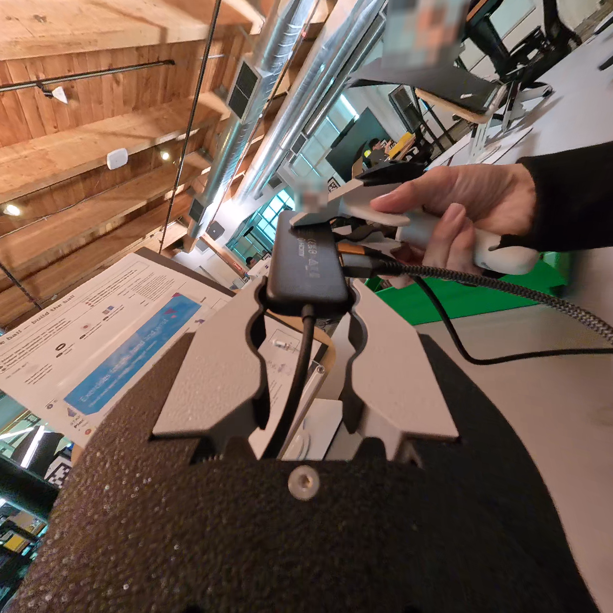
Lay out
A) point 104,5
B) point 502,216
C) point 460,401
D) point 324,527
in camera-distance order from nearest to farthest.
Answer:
1. point 324,527
2. point 460,401
3. point 502,216
4. point 104,5

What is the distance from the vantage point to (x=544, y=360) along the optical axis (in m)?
0.275

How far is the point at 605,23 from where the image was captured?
870mm

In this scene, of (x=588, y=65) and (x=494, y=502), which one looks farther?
(x=588, y=65)

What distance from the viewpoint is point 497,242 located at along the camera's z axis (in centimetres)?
17.6

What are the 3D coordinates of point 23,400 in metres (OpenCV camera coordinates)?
(-0.372, 0.123, 0.339)

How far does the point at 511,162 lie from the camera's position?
72.0cm

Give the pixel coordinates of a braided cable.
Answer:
(500, 285)

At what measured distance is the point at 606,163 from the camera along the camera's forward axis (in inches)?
6.88

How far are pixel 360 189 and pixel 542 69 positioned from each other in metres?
3.307

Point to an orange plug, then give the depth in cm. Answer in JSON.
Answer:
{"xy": [351, 248], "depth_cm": 16.5}

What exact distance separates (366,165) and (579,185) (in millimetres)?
4767

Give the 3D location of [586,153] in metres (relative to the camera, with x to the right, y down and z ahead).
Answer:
(0.198, -0.108, 0.182)

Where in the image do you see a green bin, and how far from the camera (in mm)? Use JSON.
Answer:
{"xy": [464, 295], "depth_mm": 372}

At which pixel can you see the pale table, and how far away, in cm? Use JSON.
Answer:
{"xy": [530, 431], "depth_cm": 23.9}

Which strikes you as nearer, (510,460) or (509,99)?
(510,460)

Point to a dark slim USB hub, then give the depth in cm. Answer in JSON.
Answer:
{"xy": [305, 262], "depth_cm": 13.9}

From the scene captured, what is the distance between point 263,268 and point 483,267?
2.407 meters

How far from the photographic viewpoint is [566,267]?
0.983 feet

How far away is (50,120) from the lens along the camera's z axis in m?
2.564

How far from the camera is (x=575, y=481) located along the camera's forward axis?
7.71 inches

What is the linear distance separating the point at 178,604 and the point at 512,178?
0.266m
